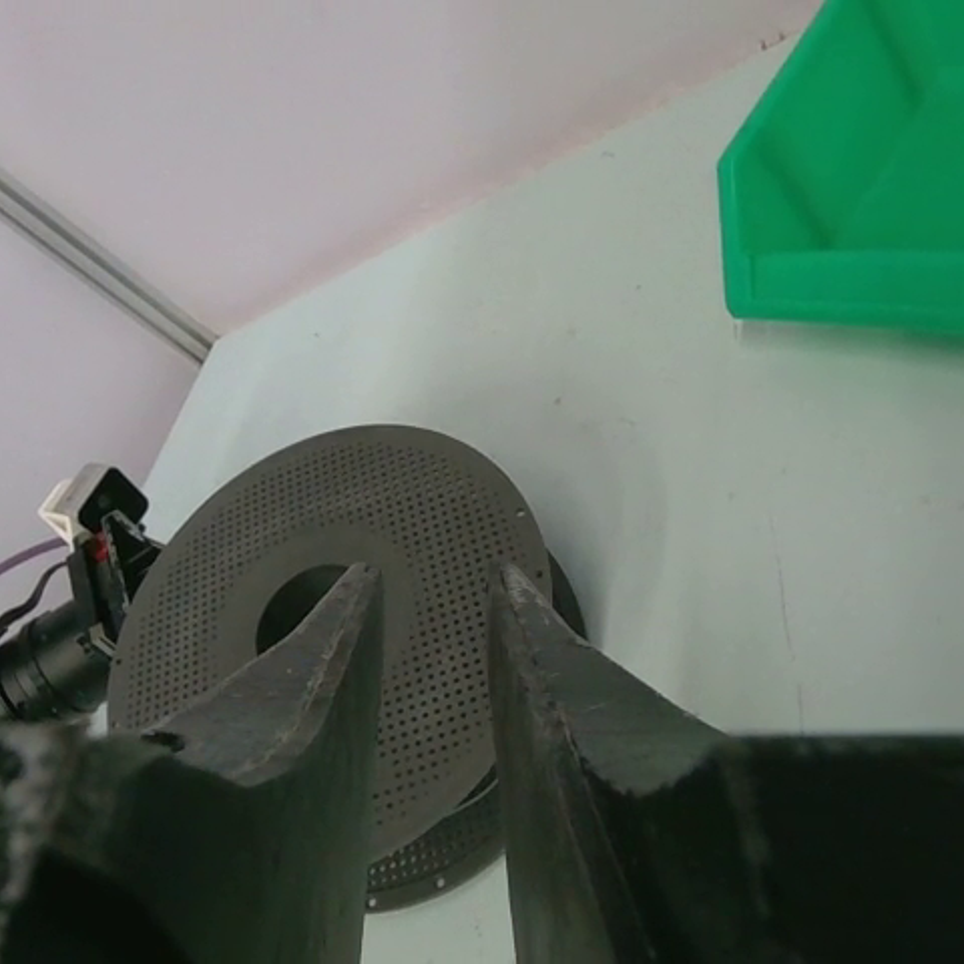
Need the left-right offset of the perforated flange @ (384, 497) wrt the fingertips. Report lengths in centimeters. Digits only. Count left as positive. +2.4
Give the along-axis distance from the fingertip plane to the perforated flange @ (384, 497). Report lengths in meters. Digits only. 0.165
